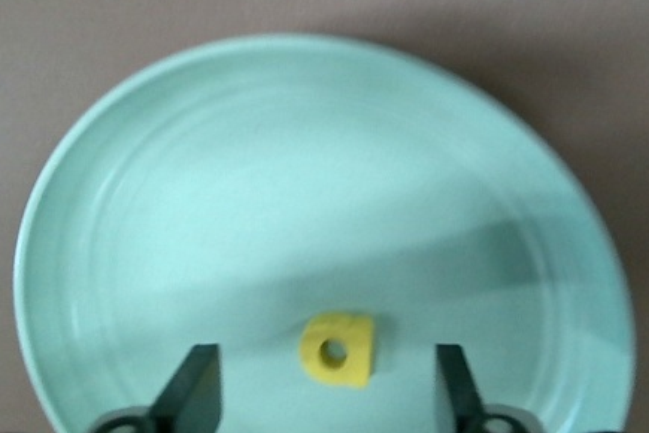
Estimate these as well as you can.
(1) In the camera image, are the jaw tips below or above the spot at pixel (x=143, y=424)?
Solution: above
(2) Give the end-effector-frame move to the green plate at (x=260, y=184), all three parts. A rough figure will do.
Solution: 2 cm to the left, 5 cm up, 3 cm forward
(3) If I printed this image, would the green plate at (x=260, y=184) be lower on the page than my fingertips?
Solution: no
